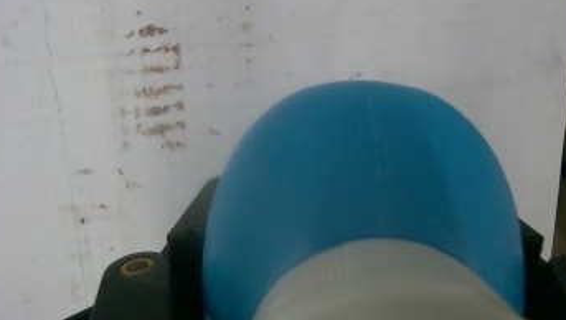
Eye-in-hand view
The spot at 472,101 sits 199 mm from the camera.
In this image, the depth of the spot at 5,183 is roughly 228 mm.
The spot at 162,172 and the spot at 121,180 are 26 mm apart.
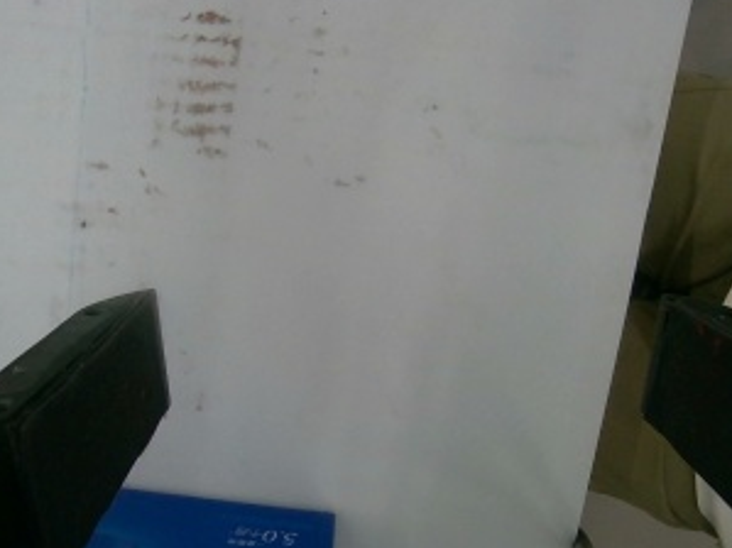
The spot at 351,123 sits 270 mm from the camera.
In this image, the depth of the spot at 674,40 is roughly 272 mm.
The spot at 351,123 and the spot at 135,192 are 115 mm apart.
